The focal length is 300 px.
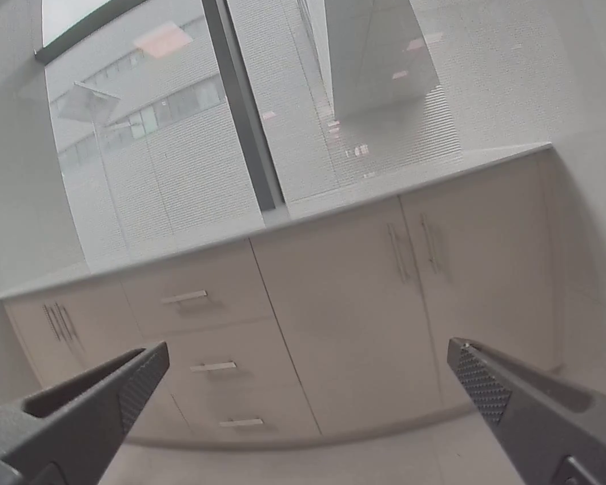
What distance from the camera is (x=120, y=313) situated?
843 millimetres

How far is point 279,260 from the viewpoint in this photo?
73.4 cm

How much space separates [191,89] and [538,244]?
4.544 ft

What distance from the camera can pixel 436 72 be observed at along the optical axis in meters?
1.02

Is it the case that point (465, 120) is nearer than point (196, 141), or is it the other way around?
point (465, 120)

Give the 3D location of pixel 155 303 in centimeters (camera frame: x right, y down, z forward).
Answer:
(-42.9, 18.7, 81.4)

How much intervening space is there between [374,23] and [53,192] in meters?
1.83

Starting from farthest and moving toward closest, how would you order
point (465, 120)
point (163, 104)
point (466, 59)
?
point (163, 104)
point (465, 120)
point (466, 59)

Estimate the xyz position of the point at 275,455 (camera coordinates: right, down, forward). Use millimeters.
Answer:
(-95, 761, 951)

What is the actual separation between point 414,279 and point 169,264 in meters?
0.64

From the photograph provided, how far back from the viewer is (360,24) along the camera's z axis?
1005 millimetres

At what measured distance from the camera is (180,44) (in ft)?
3.58

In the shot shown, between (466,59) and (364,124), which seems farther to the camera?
(364,124)

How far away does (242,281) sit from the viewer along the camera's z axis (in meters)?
0.76

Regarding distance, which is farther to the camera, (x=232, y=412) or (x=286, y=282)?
(x=232, y=412)

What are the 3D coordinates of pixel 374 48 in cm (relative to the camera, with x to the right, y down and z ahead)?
(29.7, -77.6, 102.6)

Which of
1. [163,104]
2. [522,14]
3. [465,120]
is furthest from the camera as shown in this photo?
[163,104]

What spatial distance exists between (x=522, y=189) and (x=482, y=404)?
0.75 meters

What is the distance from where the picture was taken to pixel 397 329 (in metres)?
0.75

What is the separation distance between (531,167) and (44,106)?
225.5 centimetres

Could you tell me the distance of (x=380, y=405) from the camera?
813 mm

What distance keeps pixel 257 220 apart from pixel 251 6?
955mm

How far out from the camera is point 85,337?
89.9 centimetres
